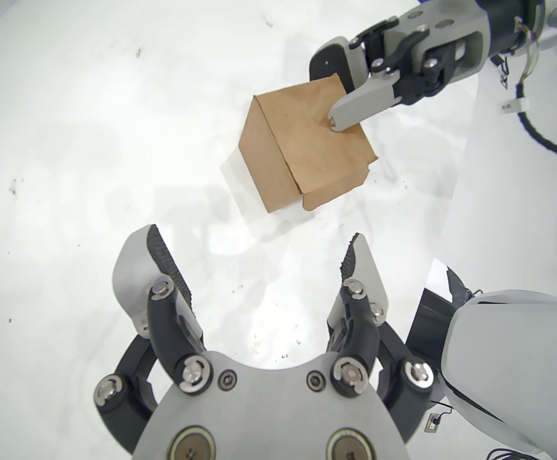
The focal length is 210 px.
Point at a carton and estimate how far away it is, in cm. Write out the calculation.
Pixel: (304, 143)
Endpoints: (278, 90), (329, 201)
Size in pixels = √((329 - 278)² + (201 - 90)²) = 122 px
Physical size ≈ 9.7 cm
Depth = focal length × physical size / size in pixels = 210 × 9.7 / 122 = 16.7 cm
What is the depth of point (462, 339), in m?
0.332
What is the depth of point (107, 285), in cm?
18.0
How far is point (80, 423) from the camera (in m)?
0.162
